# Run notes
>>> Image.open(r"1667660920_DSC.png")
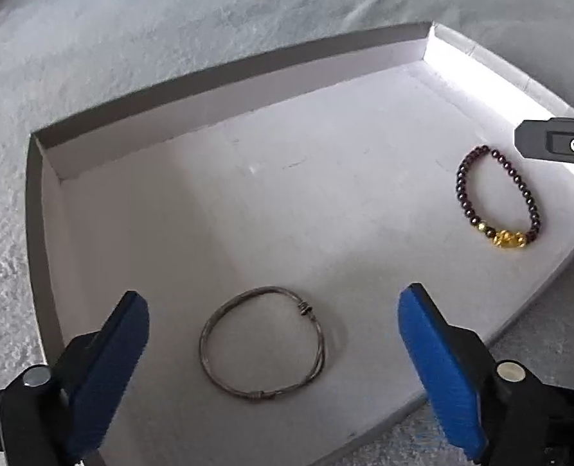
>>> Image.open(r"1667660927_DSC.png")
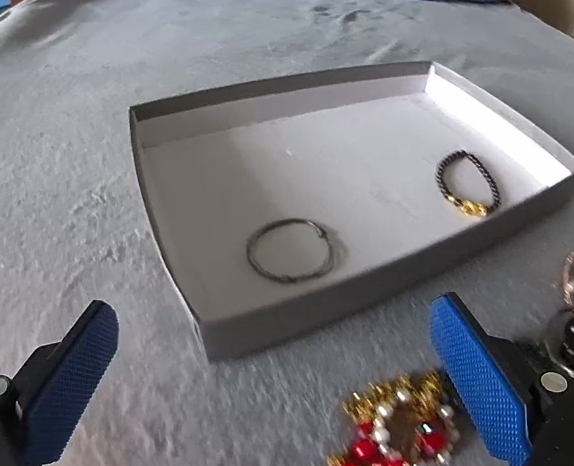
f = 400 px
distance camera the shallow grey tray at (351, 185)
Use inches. 10.3
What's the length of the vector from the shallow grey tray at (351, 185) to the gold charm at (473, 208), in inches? 3.4
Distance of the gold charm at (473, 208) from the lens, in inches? 9.5
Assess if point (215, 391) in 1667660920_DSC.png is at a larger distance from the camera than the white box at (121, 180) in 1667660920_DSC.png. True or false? False
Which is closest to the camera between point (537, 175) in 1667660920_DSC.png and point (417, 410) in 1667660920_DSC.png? point (417, 410) in 1667660920_DSC.png
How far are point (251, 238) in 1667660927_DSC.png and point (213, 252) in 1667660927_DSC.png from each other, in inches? 0.9
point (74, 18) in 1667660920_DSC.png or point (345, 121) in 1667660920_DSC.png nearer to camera point (345, 121) in 1667660920_DSC.png
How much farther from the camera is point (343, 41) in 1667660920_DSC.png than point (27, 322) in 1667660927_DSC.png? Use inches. 2.6
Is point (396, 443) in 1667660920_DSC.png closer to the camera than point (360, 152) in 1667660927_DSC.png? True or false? True
